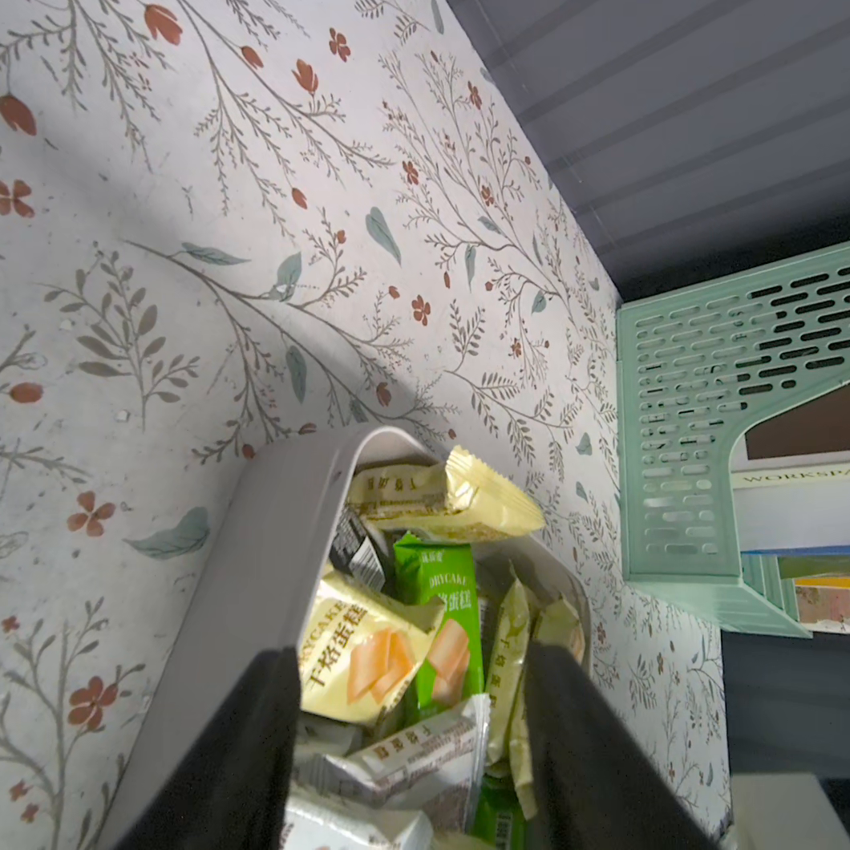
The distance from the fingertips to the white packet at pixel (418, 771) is 12.7 centimetres.
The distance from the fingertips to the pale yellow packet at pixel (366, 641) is 10.4 centimetres.
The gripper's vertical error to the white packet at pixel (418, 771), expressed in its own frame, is 11.8 centimetres down.
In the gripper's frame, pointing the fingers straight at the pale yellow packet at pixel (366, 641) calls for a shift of 1.3 centimetres to the left and 7.8 centimetres down.
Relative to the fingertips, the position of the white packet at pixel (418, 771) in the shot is lower.
